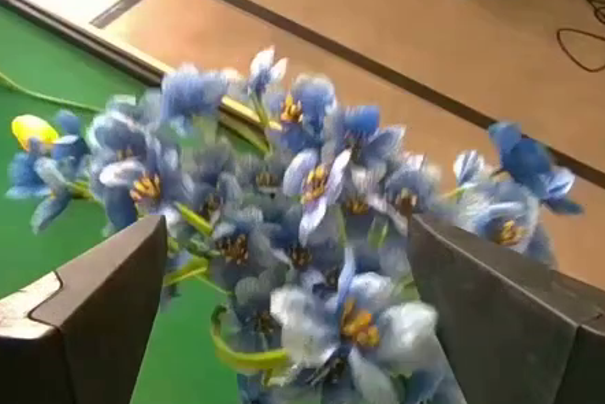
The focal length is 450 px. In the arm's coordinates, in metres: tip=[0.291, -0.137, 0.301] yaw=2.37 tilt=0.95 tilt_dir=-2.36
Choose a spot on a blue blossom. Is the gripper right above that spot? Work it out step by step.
Blue blossom: at (311, 178)
Where the gripper would land: (283, 296)
Gap right in the image ≈ 0.008 m
Gap up in the image ≈ 0.032 m
Image right, in the arm's axes = (cos(yaw), sin(yaw)) = (cos(2.37), sin(2.37)) = (-0.717, 0.697)
Image up, in the arm's axes = (-sin(yaw), cos(yaw)) = (-0.697, -0.717)
Move = gap right × image right + gap up × image up = 0.008 × (-0.717, 0.697) + 0.032 × (-0.697, -0.717) = (-0.028, -0.017) m
New position = tip + move = (0.291, -0.137) + (-0.028, -0.017) = (0.263, -0.154) m
Length of the move = √((-0.028)² + (-0.017)²) = 0.033 m
Lined up (within 0.02 m)? 0.033 ≥ 0.02, so no
